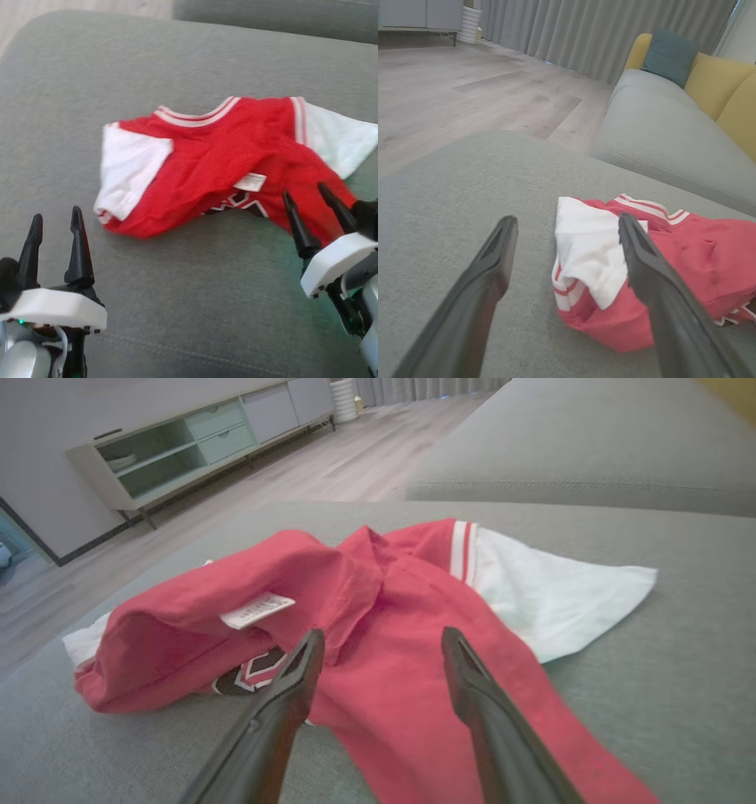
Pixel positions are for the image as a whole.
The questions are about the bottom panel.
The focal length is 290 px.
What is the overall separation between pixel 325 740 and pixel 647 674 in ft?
0.53

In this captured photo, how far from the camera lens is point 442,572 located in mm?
157

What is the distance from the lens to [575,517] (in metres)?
0.26

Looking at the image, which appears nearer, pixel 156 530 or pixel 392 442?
pixel 156 530

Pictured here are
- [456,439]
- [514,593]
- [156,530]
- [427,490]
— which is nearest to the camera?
[514,593]

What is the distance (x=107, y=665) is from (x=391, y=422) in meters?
3.02

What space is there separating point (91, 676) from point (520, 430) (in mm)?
667

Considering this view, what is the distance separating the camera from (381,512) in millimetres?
353

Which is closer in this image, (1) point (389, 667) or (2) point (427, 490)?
(1) point (389, 667)

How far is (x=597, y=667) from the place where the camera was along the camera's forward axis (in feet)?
0.46

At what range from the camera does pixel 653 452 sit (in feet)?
1.24

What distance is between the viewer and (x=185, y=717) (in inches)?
7.24

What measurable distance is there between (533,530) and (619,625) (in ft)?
0.40

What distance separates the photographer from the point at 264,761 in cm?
6.5

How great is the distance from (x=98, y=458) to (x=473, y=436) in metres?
1.93

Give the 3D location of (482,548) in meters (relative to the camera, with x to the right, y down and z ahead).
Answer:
(0.068, -0.044, 0.193)

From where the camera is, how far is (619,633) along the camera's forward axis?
0.15 meters

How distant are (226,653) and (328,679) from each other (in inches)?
2.98

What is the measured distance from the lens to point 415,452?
177.7cm

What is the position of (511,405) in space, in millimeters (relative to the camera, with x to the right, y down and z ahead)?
(306, -479, 653)

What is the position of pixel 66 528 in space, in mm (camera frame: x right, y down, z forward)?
(-1802, -500, 1590)

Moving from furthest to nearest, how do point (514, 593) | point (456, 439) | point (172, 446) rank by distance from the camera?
point (172, 446), point (456, 439), point (514, 593)

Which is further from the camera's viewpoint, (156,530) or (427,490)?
(156,530)
